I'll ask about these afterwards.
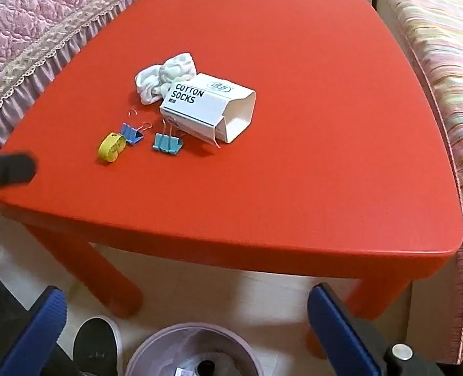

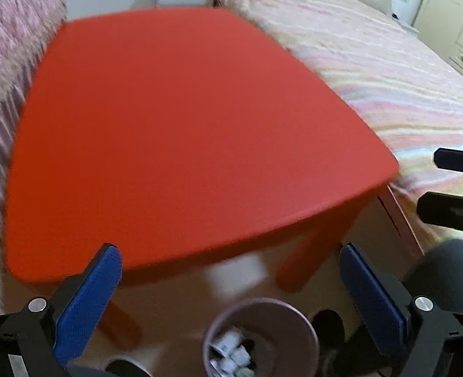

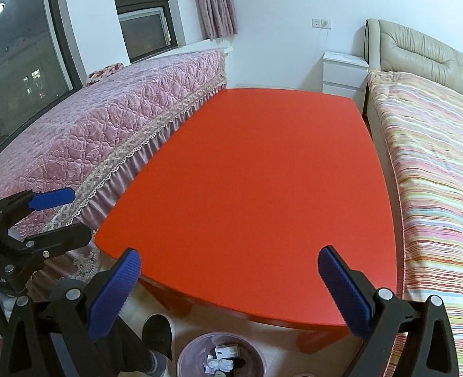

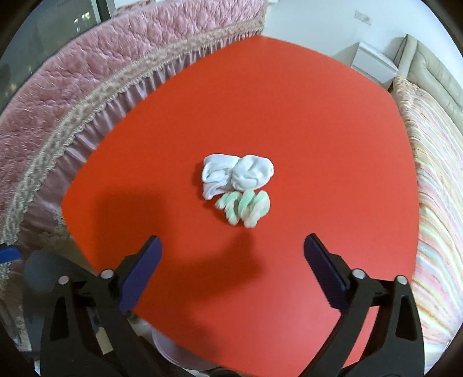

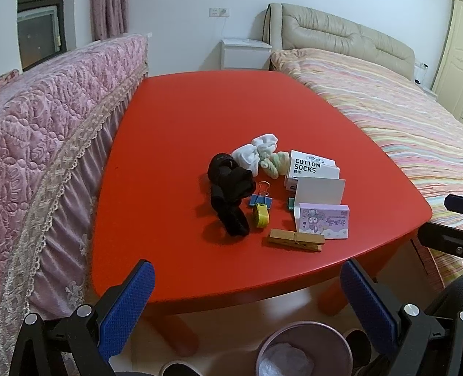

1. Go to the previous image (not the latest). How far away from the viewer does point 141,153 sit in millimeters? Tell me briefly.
Around 216 millimeters.
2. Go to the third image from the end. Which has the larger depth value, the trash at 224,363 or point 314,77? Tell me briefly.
Point 314,77, I'd say.
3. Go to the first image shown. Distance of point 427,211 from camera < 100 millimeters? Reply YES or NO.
NO
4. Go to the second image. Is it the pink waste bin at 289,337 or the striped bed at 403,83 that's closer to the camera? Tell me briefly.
Should be the pink waste bin.
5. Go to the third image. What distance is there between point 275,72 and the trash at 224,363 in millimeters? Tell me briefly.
Approximately 2164 millimeters.
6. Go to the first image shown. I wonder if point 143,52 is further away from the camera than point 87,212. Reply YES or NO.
YES
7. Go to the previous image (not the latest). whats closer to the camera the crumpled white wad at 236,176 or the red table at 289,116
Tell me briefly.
The crumpled white wad, it seems.
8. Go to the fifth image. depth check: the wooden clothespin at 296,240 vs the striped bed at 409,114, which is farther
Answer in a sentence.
The striped bed is more distant.
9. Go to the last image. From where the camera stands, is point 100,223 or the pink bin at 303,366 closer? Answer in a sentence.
The nearer one is point 100,223.
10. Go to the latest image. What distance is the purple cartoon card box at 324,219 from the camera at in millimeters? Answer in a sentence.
That's 241 millimeters.
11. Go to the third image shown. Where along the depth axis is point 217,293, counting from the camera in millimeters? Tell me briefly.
Maybe 259 millimeters.
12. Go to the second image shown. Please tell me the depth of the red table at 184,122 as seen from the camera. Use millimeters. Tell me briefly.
About 335 millimeters.
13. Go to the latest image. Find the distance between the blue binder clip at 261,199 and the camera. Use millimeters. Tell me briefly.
Approximately 269 millimeters.
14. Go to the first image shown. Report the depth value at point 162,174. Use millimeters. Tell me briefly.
Around 262 millimeters.
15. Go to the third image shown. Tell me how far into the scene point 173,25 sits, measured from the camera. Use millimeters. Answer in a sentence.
I'd say 1314 millimeters.
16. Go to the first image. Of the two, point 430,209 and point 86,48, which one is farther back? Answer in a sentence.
Point 86,48 is deeper.
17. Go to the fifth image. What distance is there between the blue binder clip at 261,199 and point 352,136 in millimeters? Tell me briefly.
Close to 308 millimeters.
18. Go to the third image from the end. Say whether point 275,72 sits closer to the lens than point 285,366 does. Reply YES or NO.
NO
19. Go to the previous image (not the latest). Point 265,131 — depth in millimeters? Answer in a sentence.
That's 232 millimeters.
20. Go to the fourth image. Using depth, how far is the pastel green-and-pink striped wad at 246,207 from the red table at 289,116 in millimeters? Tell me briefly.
approx 175 millimeters
